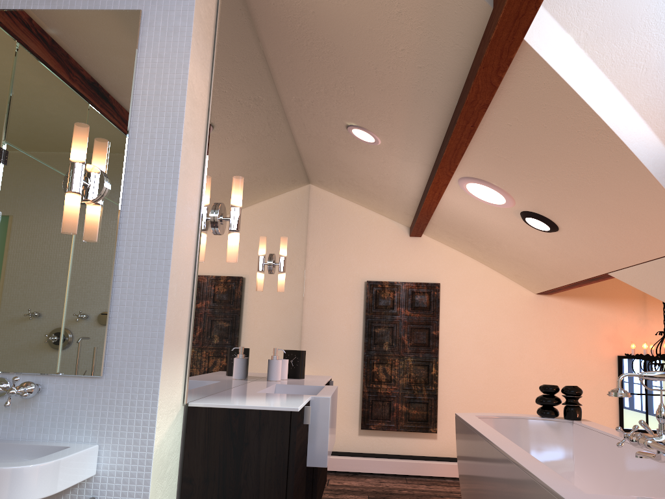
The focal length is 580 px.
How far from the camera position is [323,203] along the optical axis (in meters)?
5.29

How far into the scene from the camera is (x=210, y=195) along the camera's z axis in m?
2.06

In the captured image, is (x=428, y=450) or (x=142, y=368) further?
(x=428, y=450)

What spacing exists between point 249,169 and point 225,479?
4.62 ft

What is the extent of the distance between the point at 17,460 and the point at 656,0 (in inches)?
99.2

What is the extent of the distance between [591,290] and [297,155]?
281 cm

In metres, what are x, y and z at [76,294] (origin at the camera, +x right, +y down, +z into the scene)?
(-0.75, 0.07, 1.69)

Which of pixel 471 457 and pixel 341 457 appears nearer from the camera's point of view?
pixel 471 457

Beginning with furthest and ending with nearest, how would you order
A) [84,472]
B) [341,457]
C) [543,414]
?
[341,457] > [543,414] > [84,472]

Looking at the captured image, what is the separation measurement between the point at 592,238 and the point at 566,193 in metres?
0.48

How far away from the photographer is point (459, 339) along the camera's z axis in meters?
5.03

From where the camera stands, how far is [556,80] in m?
2.02

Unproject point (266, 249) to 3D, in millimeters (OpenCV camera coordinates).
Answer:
(-367, -130, 3206)

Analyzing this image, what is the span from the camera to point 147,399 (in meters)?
1.66

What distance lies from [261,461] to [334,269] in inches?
133

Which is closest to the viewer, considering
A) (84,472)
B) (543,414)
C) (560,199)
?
(84,472)

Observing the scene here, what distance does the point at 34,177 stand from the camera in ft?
5.78

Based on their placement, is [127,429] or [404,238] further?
[404,238]

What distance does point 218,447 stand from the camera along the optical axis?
1880 millimetres

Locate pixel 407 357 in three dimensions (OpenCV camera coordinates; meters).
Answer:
(0.65, 0.73, 4.99)

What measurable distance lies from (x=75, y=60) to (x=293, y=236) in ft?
8.48

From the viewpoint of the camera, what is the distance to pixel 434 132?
9.62 ft

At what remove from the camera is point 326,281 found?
17.0ft
